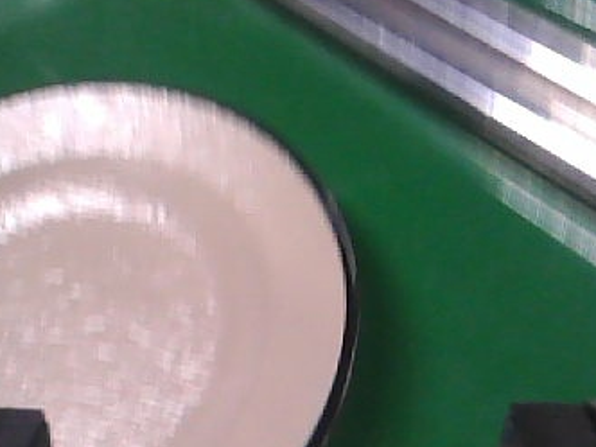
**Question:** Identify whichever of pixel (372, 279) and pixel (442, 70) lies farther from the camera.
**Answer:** Pixel (442, 70).

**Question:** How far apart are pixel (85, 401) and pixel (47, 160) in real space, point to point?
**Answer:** Around 0.108 m.

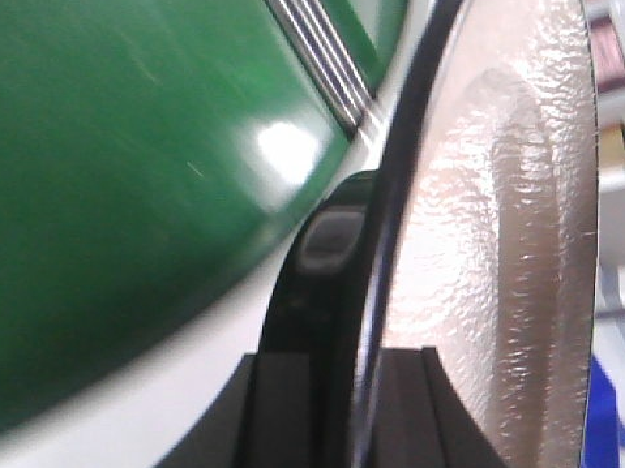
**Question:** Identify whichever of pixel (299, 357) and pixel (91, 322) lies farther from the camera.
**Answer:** Pixel (91, 322).

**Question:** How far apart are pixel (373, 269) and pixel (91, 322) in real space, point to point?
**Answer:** Around 0.325 m.

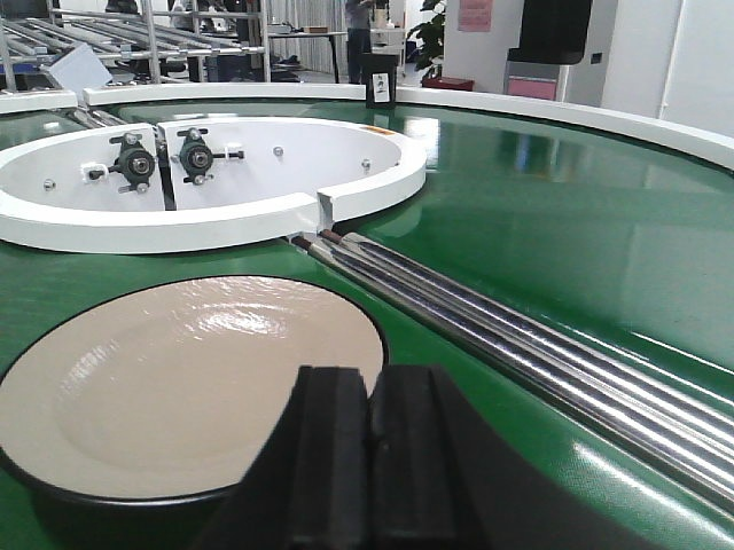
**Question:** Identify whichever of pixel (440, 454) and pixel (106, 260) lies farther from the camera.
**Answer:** Pixel (106, 260).

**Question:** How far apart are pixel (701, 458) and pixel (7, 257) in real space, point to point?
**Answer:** Around 0.623 m.

